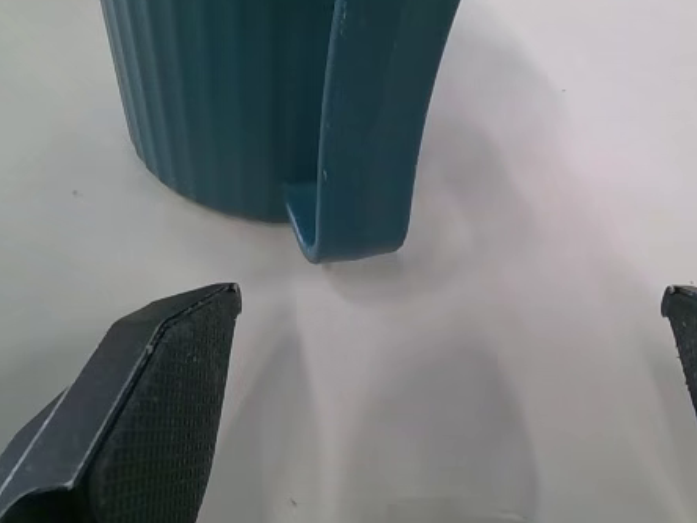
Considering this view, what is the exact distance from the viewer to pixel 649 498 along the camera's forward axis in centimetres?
10.8

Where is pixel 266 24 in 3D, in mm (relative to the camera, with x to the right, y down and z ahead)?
(-15, -42, 112)

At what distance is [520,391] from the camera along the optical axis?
12.0cm

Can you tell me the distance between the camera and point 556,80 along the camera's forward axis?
0.658ft

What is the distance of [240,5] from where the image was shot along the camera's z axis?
0.111 m

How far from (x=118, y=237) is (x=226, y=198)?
2.5 cm

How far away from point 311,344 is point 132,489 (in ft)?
0.213

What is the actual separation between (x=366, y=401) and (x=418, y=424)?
11mm

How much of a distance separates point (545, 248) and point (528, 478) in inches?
2.36

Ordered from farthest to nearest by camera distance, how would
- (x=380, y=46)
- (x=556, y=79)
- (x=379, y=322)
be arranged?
(x=556, y=79) → (x=379, y=322) → (x=380, y=46)

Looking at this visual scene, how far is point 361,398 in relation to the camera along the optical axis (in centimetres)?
11.9

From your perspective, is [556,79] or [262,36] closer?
[262,36]

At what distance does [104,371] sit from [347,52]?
0.177 ft

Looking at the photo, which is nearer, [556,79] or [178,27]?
[178,27]

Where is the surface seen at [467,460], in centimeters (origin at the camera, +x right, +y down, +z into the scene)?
(2.2, 3.6, 11.1)

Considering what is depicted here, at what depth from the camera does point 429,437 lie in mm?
114

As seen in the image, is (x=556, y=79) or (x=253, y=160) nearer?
(x=253, y=160)

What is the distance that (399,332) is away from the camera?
0.130 metres

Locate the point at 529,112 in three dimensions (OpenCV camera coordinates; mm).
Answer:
(55, -45, 186)

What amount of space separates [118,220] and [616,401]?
0.116 metres

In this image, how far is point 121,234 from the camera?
143 mm

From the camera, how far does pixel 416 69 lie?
94mm

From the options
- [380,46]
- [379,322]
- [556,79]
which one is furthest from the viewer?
[556,79]
